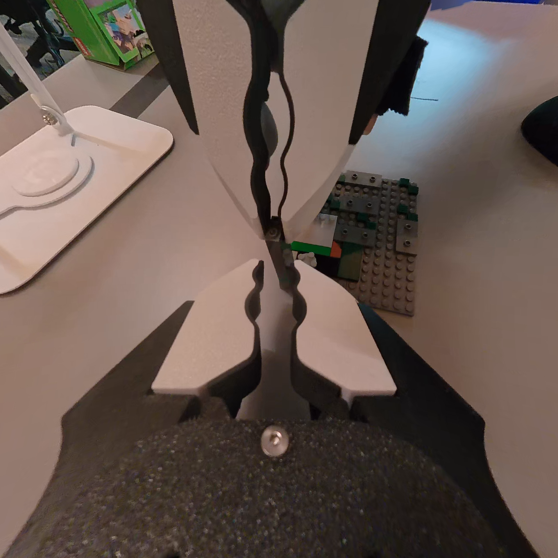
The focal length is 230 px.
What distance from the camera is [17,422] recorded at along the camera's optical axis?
148 millimetres

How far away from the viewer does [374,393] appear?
0.063 meters

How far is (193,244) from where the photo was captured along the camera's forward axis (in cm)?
20.2

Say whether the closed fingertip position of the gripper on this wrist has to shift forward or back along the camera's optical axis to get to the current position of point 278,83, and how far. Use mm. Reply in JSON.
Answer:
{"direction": "forward", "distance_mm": 155}

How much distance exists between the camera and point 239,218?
21.1cm

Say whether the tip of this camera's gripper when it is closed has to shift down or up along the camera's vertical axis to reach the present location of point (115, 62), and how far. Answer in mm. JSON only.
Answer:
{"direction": "up", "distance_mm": 297}

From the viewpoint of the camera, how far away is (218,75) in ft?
0.272

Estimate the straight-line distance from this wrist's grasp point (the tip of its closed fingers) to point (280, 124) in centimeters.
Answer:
20.3

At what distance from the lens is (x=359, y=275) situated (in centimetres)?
17.5

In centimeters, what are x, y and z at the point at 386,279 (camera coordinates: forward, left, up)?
(17.5, -8.1, -0.1)

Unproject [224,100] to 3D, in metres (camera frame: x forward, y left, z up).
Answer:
(0.087, 0.020, 0.066)

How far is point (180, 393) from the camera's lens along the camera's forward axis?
6.2 cm

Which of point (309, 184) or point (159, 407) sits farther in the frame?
point (309, 184)

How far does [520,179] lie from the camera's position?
0.700ft

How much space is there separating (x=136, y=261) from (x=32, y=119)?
28.4 centimetres

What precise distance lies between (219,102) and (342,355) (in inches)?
3.96

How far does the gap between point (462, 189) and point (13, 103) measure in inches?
21.89

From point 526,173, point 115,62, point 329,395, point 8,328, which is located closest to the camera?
point 329,395

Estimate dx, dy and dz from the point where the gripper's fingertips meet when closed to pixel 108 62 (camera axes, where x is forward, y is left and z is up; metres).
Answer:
(0.195, 0.245, 0.305)

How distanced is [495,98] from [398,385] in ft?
1.232

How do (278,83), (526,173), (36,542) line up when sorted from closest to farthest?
(36,542) → (526,173) → (278,83)

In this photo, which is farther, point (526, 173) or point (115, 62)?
point (115, 62)

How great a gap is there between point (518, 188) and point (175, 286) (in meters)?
0.309

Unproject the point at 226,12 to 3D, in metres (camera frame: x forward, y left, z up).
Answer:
(0.073, 0.016, 0.083)

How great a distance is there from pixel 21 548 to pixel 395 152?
309mm

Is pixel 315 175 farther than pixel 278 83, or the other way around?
pixel 278 83

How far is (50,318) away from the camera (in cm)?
17.8
